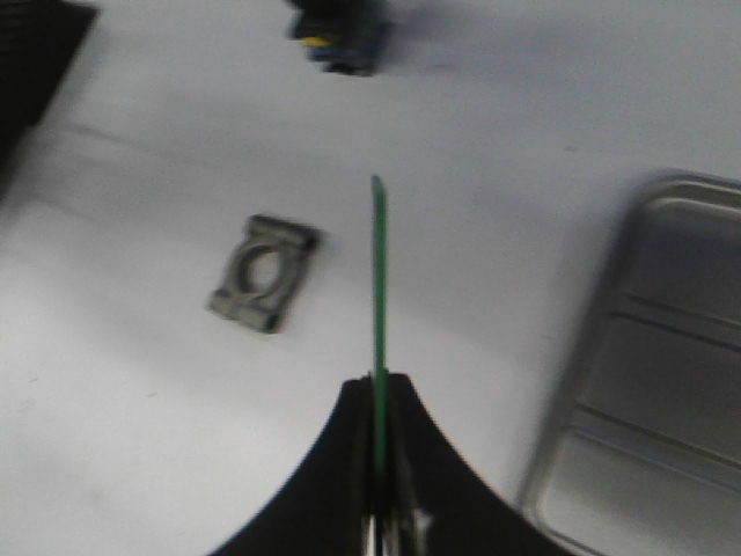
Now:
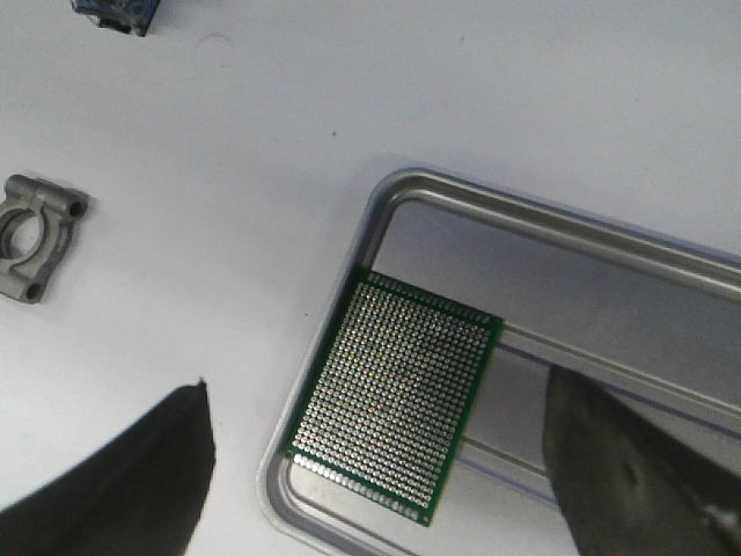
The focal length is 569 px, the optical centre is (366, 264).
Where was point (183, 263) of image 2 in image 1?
[414, 289]
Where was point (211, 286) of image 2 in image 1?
[444, 312]
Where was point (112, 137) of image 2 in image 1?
[339, 173]
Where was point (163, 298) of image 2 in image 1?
[396, 324]
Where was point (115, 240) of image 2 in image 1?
[346, 270]
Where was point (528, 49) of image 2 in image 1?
out of view
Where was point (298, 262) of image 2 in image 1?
[537, 284]
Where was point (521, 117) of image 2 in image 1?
out of view
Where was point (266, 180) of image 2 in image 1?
[495, 202]
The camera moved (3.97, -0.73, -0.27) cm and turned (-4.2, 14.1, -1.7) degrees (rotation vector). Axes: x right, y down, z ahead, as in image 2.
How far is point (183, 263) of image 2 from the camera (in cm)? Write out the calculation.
In image 1: (414, 289)
Lens distortion: small
With the camera's turn undone = (414, 289) rotated by (4.2, -14.1, 1.7) degrees = (273, 246)
Parallax in x = 273 - 183 = 90 px
Pixels from centre = 273 - 366 = -93 px
Depth = (focal length * move right - pixels from centre * move ahead) / parallax = (569 * 3.97 - (-93) * (-0.27)) / 90 = (2258.93 - 25.11) / 90 = 2233.82 / 90 = 24.8 cm
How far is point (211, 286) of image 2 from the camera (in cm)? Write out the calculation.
In image 1: (444, 312)
Lens distortion: small
With the camera's turn undone = (444, 312) rotated by (4.2, -14.1, 1.7) degrees = (302, 270)
Parallax in x = 302 - 211 = 91 px
Pixels from centre = 302 - 366 = -64 px
Depth = (focal length * move right - pixels from centre * move ahead) / parallax = (569 * 3.97 - (-64) * (-0.27)) / 91 = (2258.93 - 17.28) / 91 = 2241.65 / 91 = 24.6 cm
